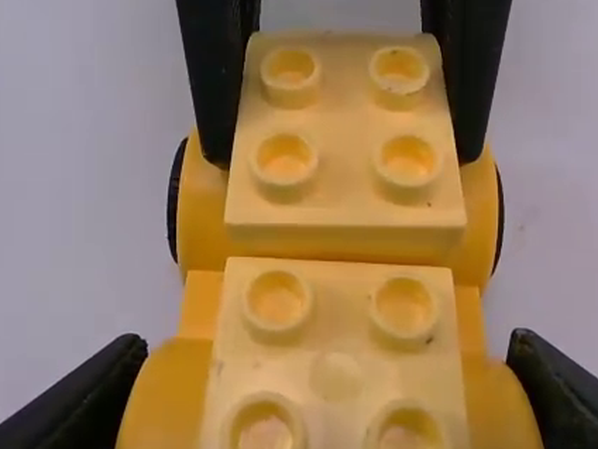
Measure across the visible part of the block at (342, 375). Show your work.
Actual size ≈ 3.0 cm
Endpoints: (209, 375), (461, 375)
Apparent size = 461 - 209 = 252 px
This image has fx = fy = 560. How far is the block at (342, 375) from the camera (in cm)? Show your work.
Depth = focal length × actual size / apparent size = 560 × 3.0 / 252 = 6.7 cm
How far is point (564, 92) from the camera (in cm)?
15.5
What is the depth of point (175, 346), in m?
0.079
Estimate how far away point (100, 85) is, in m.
0.150
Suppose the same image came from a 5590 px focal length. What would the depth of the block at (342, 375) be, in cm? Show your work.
Depth = focal length × actual size / apparent size = 5590 × 3.0 / 252 = 66.5 cm
